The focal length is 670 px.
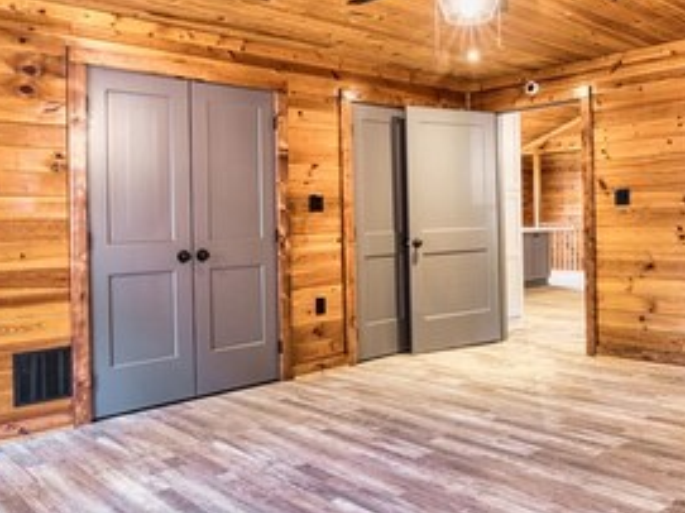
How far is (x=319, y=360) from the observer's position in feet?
18.0

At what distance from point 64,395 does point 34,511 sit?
51.5 inches

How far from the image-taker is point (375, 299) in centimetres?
578

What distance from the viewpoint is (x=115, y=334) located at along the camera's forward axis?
4.58 metres

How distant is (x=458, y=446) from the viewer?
3.55 metres

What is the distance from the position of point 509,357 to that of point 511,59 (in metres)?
2.49

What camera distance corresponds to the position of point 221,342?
16.3 ft

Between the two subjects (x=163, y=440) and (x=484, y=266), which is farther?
(x=484, y=266)

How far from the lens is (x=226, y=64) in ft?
16.0

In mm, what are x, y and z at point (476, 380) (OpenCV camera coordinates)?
(1005, 888, 4875)

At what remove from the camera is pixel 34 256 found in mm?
4306

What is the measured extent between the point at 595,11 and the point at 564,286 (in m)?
6.83

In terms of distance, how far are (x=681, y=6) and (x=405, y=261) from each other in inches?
119

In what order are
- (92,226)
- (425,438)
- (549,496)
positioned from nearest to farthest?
(549,496) < (425,438) < (92,226)

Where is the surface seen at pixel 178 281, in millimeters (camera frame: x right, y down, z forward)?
(-1052, 148, 4788)

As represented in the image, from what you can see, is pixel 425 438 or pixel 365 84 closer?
pixel 425 438

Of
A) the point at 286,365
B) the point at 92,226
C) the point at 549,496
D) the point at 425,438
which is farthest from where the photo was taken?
the point at 286,365

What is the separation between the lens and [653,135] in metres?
4.90

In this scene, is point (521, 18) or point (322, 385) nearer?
point (521, 18)

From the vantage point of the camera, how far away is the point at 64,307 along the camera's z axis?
14.5 ft

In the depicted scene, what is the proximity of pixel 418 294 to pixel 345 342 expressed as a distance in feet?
2.44

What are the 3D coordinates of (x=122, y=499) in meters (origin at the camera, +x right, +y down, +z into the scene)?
(-0.93, 1.05, 3.26)

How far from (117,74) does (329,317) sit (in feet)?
7.76
